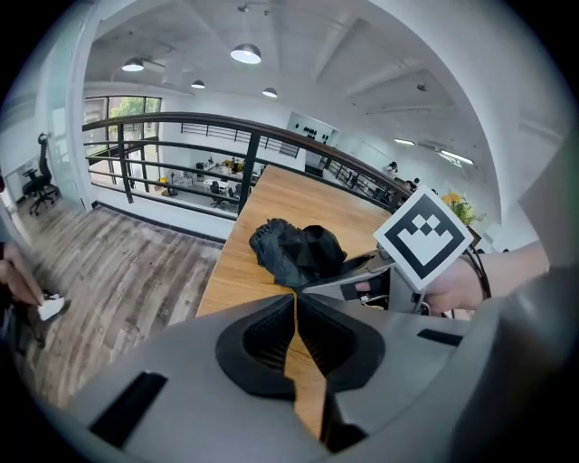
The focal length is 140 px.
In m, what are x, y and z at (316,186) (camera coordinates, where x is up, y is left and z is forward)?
(0.250, -0.149, 0.755)

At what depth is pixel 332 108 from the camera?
4.15 metres

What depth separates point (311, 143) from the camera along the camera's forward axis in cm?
80.7

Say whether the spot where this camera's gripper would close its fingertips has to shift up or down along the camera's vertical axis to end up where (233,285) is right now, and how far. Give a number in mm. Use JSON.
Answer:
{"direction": "down", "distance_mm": 35}

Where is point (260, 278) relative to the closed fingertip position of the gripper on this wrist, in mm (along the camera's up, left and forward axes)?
(-31, 61, 119)

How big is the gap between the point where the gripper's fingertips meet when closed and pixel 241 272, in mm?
148

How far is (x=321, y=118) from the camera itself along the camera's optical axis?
4.49m

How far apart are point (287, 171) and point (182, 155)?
22.701 ft

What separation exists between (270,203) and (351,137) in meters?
6.53

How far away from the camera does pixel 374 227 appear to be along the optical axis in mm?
609

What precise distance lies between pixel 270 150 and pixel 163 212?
532.8 cm

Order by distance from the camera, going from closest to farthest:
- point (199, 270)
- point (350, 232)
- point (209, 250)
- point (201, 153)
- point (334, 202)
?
point (350, 232) → point (334, 202) → point (199, 270) → point (209, 250) → point (201, 153)

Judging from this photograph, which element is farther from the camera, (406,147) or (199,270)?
(406,147)

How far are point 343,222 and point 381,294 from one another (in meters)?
0.43

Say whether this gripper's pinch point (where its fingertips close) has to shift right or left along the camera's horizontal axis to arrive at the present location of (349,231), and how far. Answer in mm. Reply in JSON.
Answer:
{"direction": "right", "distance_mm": 214}

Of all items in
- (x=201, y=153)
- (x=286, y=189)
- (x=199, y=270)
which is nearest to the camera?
(x=286, y=189)

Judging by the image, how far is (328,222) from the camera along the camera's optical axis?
478 millimetres

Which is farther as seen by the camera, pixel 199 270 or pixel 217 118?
pixel 199 270

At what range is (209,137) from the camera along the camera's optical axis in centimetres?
469.5

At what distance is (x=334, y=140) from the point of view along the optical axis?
533.2 cm

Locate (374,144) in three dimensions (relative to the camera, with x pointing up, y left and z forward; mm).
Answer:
(3856, -3744, 4951)

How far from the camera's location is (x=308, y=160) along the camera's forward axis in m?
6.50

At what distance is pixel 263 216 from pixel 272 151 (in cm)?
596.6

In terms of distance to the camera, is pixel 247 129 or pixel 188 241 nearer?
pixel 247 129

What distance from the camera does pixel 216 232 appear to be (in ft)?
3.54

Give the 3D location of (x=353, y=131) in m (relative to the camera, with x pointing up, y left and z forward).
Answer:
(4.179, -2.660, 4.733)

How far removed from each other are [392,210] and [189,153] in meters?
7.78
